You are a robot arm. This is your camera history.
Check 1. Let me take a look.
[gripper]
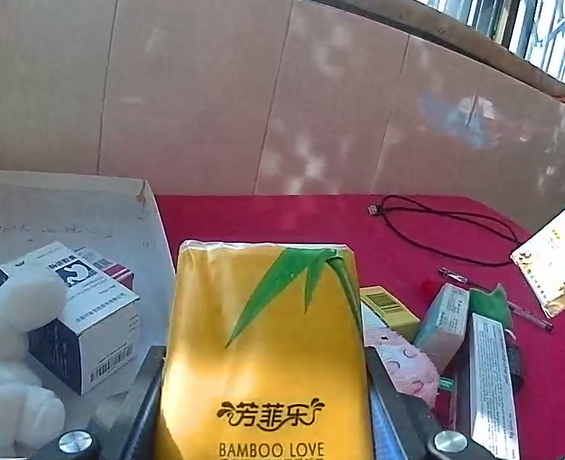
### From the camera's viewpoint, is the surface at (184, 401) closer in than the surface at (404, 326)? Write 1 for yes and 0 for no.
1

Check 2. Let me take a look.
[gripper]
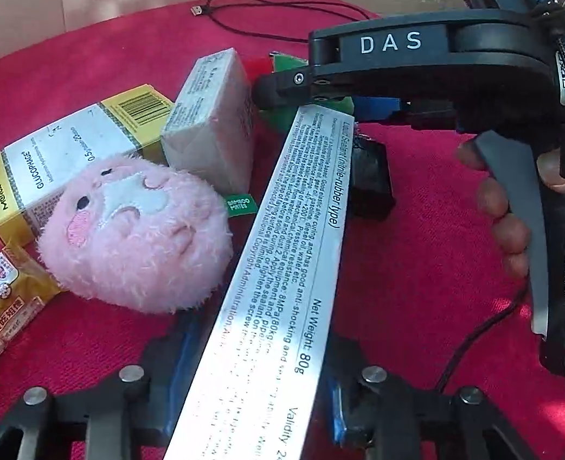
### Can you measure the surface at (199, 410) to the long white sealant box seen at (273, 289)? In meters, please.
0.039 metres.

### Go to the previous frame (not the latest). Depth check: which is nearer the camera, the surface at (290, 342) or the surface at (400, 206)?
The surface at (290, 342).

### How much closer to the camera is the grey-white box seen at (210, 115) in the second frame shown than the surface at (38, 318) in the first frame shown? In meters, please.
0.078 metres.

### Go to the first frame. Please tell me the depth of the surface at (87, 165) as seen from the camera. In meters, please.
0.441 metres.

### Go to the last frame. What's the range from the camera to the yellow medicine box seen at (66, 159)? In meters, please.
0.133 metres.

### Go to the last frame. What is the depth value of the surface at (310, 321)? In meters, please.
0.088 metres.

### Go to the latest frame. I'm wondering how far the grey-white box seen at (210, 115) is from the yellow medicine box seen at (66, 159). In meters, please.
0.077 metres.

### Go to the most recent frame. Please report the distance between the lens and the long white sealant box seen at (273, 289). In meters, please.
0.093 metres.

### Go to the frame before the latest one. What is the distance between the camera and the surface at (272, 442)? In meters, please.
0.088 metres.

